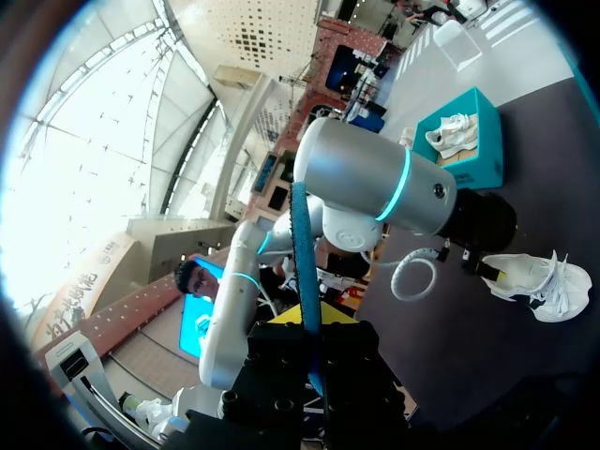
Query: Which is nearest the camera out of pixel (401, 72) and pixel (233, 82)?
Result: pixel (401, 72)
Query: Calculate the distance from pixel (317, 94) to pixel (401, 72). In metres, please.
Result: 3.06
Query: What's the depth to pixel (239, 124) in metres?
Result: 6.28
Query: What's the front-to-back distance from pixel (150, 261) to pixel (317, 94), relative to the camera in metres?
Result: 1.33
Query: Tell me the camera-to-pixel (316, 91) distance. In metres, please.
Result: 5.59
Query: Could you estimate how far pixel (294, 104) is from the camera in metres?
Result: 6.27
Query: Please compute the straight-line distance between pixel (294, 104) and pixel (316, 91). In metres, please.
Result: 1.05
